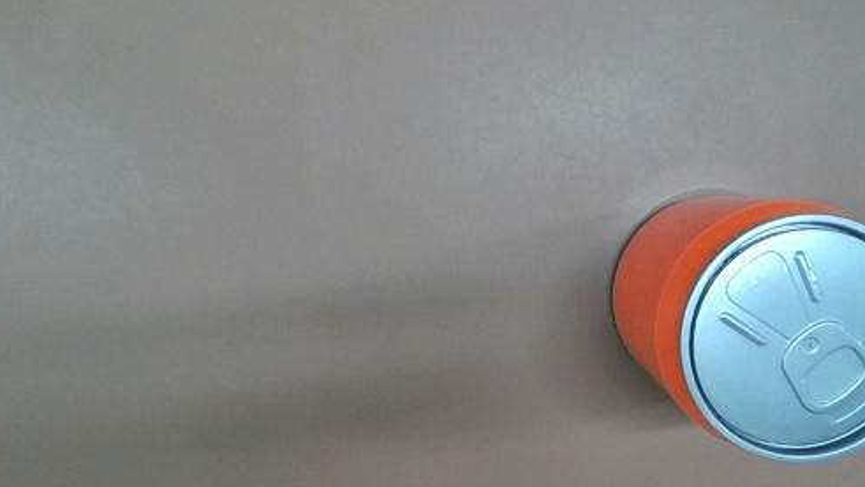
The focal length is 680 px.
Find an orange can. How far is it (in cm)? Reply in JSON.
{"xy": [777, 314], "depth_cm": 43.5}
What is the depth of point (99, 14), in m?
0.605
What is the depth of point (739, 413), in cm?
44.3
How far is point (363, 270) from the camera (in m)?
0.638
